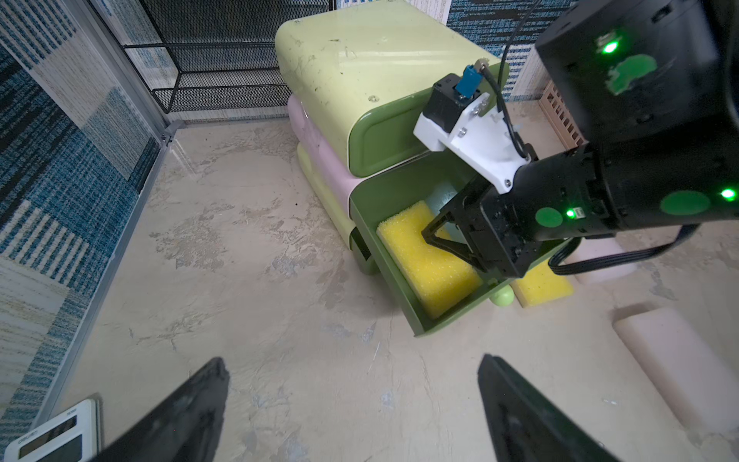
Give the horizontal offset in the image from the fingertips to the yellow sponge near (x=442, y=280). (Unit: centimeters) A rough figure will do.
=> 9 cm right
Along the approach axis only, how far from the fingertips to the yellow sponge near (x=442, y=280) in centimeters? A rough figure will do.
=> 16 cm
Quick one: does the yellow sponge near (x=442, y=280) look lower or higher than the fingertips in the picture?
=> higher
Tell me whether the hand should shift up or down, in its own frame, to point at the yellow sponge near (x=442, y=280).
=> down
